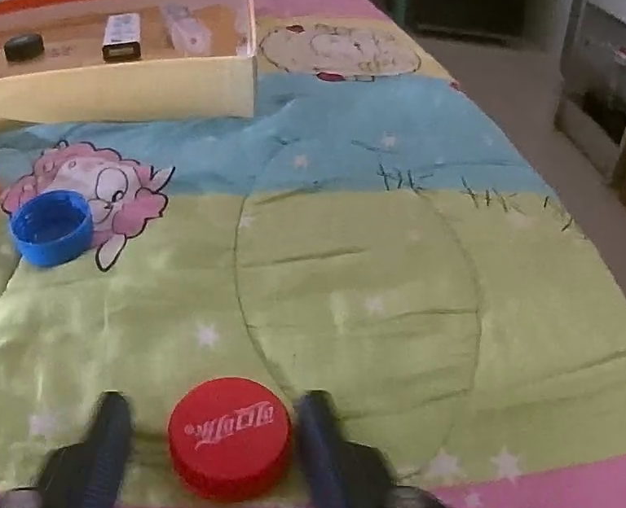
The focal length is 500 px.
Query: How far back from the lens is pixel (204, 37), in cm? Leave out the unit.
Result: 29.0
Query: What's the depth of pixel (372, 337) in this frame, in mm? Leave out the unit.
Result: 149
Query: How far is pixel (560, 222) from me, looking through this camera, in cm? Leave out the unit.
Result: 20.2
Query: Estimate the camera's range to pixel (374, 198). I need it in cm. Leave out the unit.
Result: 20.2
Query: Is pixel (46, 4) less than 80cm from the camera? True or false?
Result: true
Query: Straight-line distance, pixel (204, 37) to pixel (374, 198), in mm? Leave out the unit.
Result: 169
